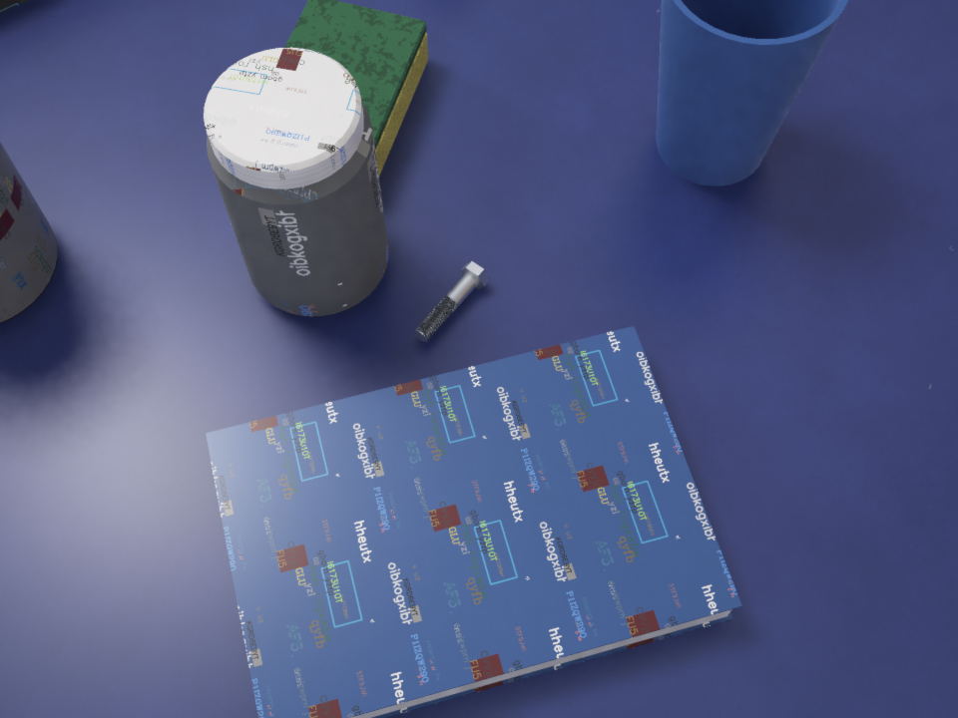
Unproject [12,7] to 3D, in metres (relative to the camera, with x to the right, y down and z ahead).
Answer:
(-0.255, -0.193, 0.639)

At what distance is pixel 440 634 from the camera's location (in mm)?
461

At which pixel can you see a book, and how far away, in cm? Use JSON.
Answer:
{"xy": [463, 532], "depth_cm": 48.0}

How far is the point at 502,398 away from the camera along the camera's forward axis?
19.98 inches

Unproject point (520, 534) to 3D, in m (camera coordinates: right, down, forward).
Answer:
(0.017, 0.072, 0.480)

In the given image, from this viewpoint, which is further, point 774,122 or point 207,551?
point 774,122

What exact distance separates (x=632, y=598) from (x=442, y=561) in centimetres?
7.8

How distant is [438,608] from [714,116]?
0.250 metres

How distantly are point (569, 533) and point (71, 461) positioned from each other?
0.730 ft

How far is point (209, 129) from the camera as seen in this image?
456 mm

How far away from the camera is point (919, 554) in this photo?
49.6 centimetres

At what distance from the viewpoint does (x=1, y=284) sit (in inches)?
20.66

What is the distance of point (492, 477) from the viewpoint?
49.1 cm

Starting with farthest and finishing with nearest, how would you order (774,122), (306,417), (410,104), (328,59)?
(410,104)
(774,122)
(306,417)
(328,59)

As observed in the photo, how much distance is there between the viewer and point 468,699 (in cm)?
47.0

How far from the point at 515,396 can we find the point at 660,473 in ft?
0.230

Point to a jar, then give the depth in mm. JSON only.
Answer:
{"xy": [298, 179], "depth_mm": 454}

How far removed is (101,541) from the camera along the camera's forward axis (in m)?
0.501

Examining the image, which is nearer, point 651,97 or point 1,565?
point 1,565
